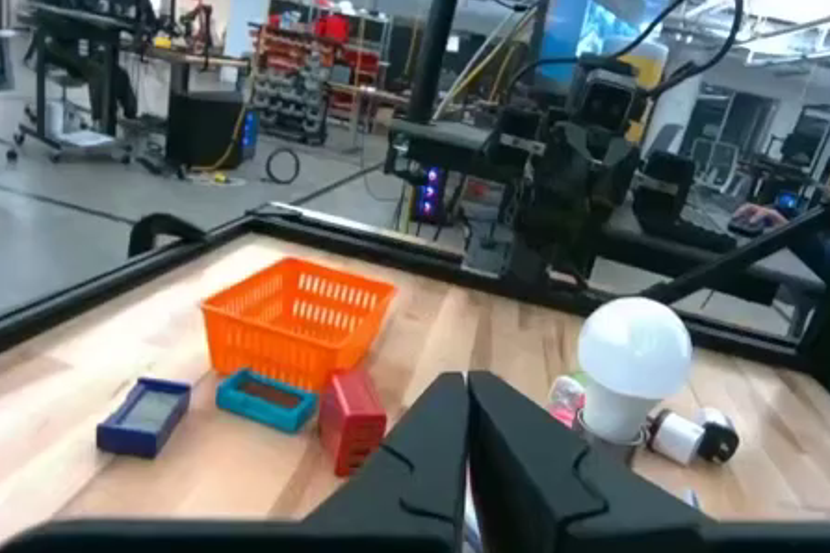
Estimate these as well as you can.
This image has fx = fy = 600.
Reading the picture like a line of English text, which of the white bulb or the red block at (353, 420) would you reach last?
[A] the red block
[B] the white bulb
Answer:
[B]
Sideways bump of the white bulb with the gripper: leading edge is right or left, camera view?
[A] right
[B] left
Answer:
[A]
